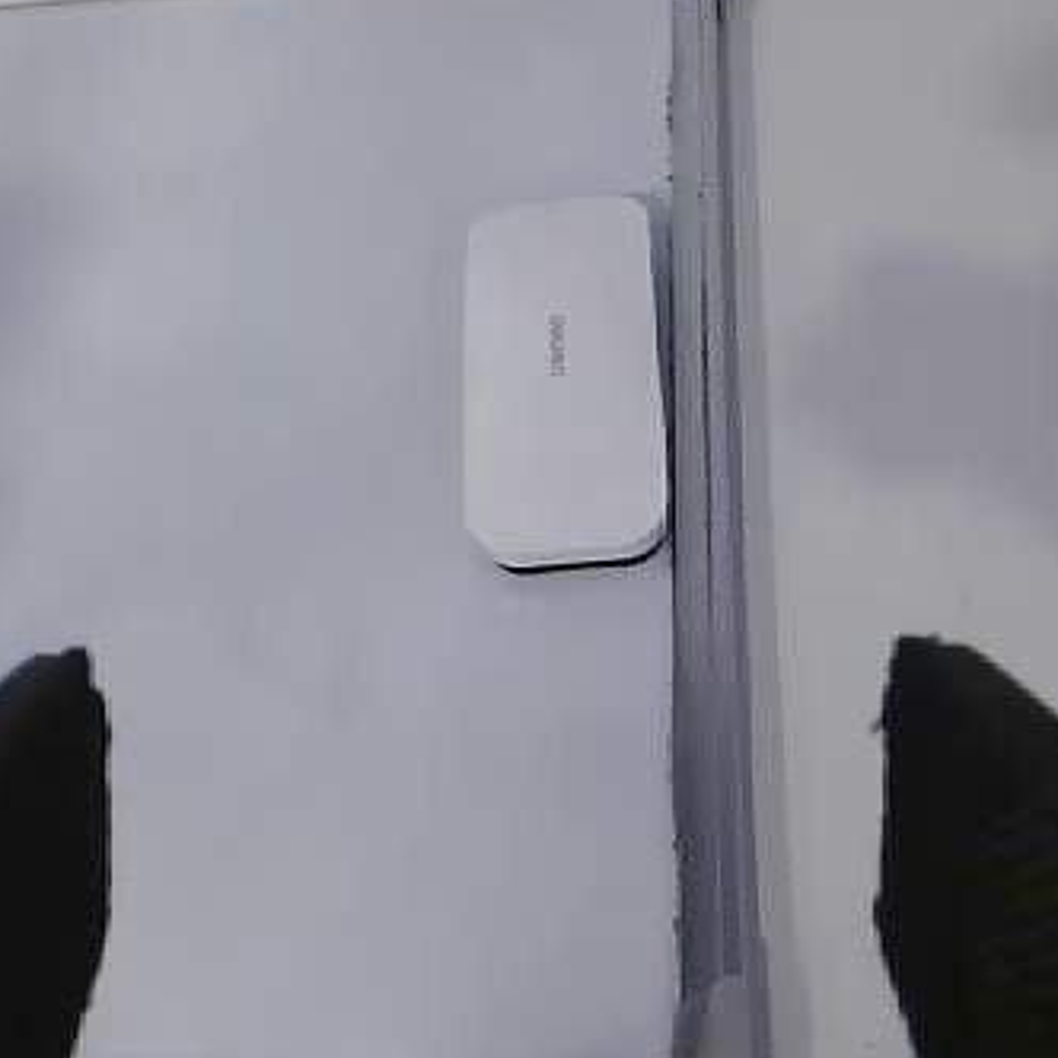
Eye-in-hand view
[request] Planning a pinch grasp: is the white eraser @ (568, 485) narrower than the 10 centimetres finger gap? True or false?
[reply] True
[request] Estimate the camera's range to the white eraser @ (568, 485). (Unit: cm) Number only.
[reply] 46.6
